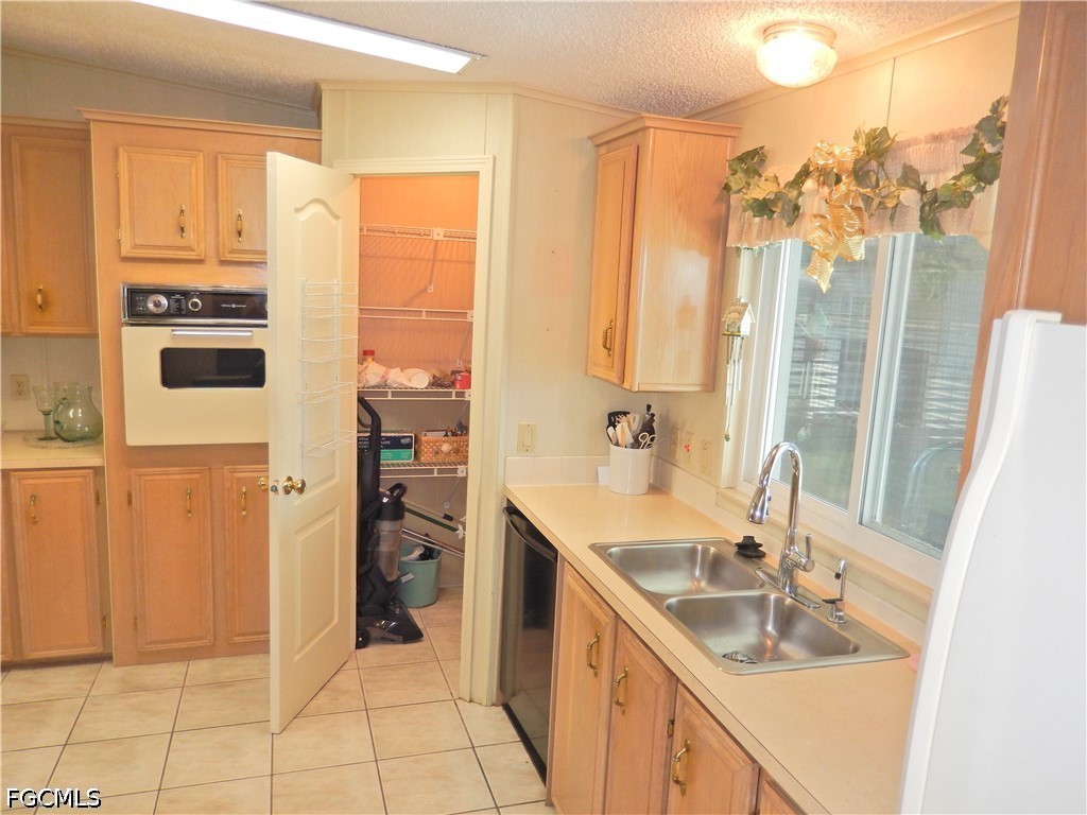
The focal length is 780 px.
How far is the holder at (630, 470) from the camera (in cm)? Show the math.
Edges: (630, 448), (630, 495)
Physical size ≈ 17.7 cm
Size in the image = 495 − 448 = 47 px
Distance = focal length × physical size / size in the image = 780 × 17.7 / 47 = 293.7 cm
